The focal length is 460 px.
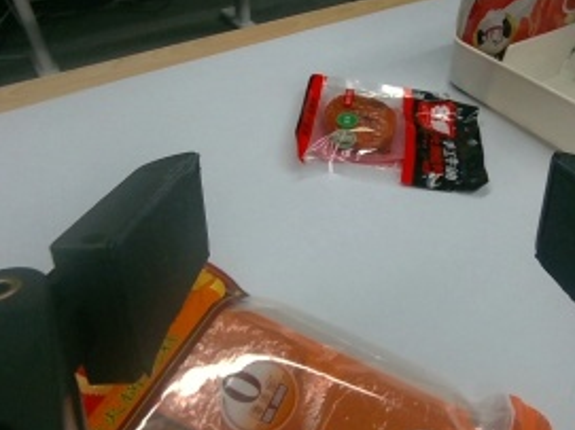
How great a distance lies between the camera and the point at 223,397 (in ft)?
0.713

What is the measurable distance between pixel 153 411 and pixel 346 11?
0.527m

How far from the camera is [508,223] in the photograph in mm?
316

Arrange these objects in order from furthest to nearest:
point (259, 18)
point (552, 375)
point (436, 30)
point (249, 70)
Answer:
point (259, 18)
point (436, 30)
point (249, 70)
point (552, 375)

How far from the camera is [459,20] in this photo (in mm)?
400

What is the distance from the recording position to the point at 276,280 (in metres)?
0.285

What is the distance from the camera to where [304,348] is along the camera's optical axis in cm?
23.8

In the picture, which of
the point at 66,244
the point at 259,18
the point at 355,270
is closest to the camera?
the point at 66,244

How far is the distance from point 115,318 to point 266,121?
13.17 inches

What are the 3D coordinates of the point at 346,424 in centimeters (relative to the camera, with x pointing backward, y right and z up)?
(-20.7, 2.7, -9.4)

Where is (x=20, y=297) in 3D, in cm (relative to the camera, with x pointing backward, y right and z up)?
(-6.7, -3.6, -1.1)

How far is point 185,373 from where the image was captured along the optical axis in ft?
0.742

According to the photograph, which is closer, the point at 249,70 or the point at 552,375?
the point at 552,375

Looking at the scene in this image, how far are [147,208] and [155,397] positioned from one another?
0.543ft

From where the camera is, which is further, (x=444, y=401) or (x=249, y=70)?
(x=249, y=70)

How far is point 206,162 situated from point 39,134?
5.26 inches

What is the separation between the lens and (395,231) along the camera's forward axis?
0.311 meters

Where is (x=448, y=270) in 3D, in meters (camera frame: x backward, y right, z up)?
(-0.288, 0.104, -0.036)

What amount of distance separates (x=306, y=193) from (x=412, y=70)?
21.6cm

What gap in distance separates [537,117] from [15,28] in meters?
2.033

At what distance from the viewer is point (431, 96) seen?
0.403m

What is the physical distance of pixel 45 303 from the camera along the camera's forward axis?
0.066 meters

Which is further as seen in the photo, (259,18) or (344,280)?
(259,18)
